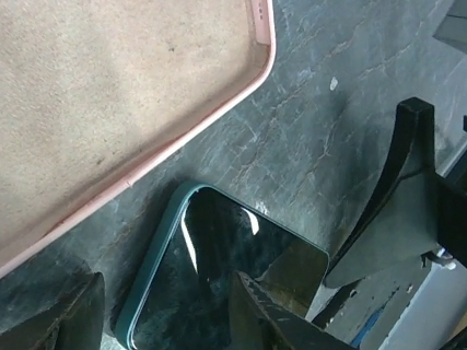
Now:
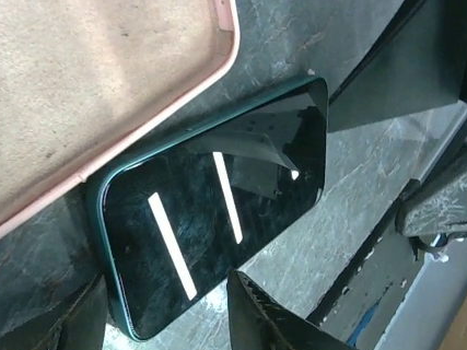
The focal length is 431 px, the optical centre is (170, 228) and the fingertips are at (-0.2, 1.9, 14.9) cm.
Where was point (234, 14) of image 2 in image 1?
[272, 29]
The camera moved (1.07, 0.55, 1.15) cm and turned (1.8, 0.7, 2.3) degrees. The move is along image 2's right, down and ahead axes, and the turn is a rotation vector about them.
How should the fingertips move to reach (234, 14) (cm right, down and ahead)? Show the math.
Match in image 1: (272, 29)
Lens distortion: small
Corrected for the turn = (272, 29) rotated by (-1.8, -0.7, -2.3) degrees = (257, 42)
Parallax in y = 42 - 14 = 28 px
Pixels from centre = 42 - 228 = -186 px
Depth = (focal length · move down - pixels from centre · move ahead) / parallax = (431 · 0.55 - (-186) · 1.15) / 28 = (237.05 - (-213.9)) / 28 = 450.95 / 28 = 16.1 cm
Right of the camera = (x - centre x) · depth / focal length = (234 - 170) · 16.1 / 431 = 2.4 cm
Down from the camera = (y - centre y) · depth / focal length = (14 - 228) · 16.1 / 431 = -8.0 cm
From the fingertips = (right, down, depth) - fingertips = (2.4, -8.0, 16.1) - (-0.2, 1.9, 14.9) = (2.6, -9.9, 1.2) cm
Between the fingers? no
